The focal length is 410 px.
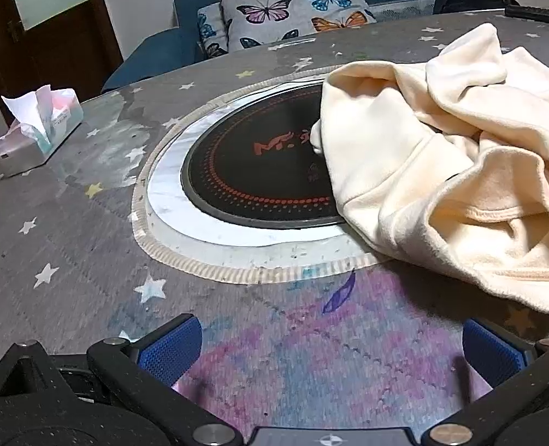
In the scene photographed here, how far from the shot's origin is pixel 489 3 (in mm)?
1362

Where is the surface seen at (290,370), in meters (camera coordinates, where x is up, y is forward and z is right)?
(-0.063, 0.166, 0.006)

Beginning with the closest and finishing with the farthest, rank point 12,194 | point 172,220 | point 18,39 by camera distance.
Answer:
1. point 172,220
2. point 12,194
3. point 18,39

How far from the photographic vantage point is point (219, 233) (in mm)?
256

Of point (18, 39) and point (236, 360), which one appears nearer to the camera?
point (236, 360)

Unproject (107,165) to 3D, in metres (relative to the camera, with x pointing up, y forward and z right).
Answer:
(0.055, 0.376, -0.167)

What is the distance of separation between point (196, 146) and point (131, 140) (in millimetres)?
94

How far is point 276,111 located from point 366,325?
0.264 m

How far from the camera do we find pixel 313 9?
1411 mm

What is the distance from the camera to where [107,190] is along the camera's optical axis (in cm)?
33.6

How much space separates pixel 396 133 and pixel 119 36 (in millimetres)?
2001

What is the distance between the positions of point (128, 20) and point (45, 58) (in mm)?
657

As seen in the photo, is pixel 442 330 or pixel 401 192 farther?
pixel 401 192

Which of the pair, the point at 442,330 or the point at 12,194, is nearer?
the point at 442,330

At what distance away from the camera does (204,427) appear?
0.064 meters

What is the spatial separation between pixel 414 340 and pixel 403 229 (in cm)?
5.1

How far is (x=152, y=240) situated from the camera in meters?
0.263

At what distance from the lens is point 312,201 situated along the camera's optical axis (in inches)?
10.22

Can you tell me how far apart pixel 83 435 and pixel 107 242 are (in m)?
0.234

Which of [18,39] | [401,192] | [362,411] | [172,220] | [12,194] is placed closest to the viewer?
[362,411]

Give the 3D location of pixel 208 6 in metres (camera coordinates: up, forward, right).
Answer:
(0.951, 1.605, -0.319)

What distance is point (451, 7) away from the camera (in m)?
1.438

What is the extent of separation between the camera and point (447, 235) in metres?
0.188
